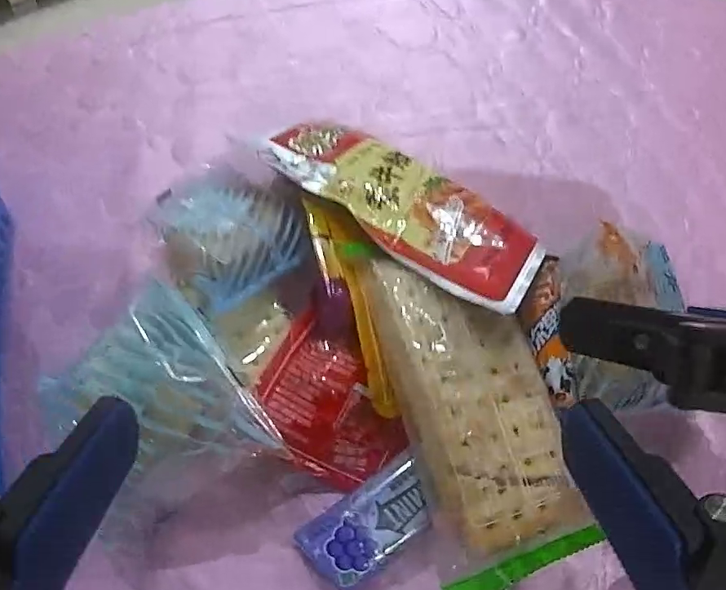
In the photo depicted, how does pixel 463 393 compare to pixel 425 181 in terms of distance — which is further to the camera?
pixel 425 181

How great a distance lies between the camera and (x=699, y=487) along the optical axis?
17.2cm

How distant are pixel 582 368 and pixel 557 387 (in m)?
0.012

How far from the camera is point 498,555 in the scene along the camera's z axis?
139 mm

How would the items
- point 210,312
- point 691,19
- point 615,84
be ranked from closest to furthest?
point 210,312 → point 615,84 → point 691,19

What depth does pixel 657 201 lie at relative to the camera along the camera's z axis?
0.246 metres

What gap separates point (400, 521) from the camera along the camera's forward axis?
15.5 cm

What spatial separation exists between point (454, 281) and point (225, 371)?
0.085 metres

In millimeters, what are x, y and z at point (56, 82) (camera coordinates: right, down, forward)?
(-204, -138, 265)

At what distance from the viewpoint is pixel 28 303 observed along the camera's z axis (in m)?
0.192

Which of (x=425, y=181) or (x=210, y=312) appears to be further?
(x=425, y=181)

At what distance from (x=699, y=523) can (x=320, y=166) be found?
18.5 centimetres

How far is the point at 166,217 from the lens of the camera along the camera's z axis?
0.214 meters

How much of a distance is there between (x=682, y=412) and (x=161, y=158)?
281 millimetres

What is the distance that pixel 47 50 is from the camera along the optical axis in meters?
0.282

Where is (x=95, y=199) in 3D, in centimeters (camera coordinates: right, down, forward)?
(-13.4, -4.6, 22.2)

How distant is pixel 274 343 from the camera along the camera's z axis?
0.178 meters
